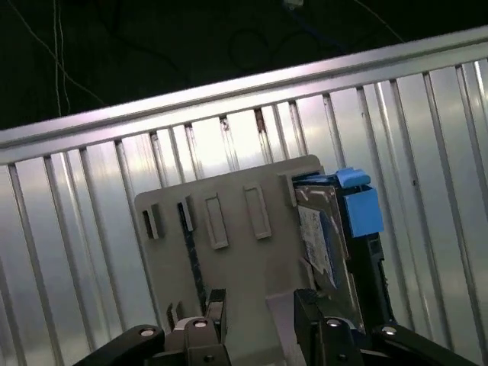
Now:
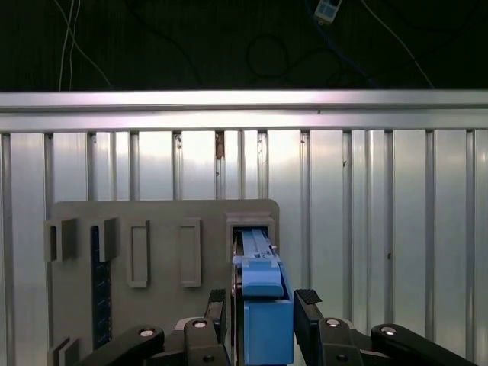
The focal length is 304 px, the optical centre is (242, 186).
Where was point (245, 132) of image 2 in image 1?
[278, 105]
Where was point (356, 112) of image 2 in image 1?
[363, 70]
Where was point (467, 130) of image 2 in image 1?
[456, 66]
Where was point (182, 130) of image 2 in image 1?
[227, 114]
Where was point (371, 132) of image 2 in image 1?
[379, 84]
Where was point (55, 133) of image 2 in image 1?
[123, 139]
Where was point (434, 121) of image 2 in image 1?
[427, 65]
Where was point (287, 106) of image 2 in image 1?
[307, 77]
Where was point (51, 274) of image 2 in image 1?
[144, 256]
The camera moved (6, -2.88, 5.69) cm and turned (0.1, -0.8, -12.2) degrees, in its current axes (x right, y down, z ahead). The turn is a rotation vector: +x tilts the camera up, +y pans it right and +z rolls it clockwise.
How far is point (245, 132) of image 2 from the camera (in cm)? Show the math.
Same point in image 1: (278, 105)
Lens distortion: small
With the camera's turn undone = (278, 105) rotated by (-0.1, 0.8, 12.2) degrees = (299, 115)
Shift in x = 299 − 245 = 54 px
Pixels from centre = 299 − 242 = 57 px
Depth = (focal length × move right − pixels from centre × move ahead) / shift = (304 × 6 − 57 × 5.69) / 54 = (1824 − 324.33) / 54 = 1499.67 / 54 = 27.8 cm
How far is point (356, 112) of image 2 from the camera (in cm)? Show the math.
Same point in image 1: (363, 70)
Lens distortion: small
With the camera's turn undone = (363, 70) rotated by (-0.1, 0.8, 12.2) degrees = (390, 99)
Shift in x = 390 − 356 = 34 px
Pixels from centre = 390 − 242 = 148 px
Depth = (focal length × move right − pixels from centre × move ahead) / shift = (304 × 6 − 148 × 5.69) / 34 = (1824 − 842.12) / 34 = 981.88 / 34 = 28.9 cm
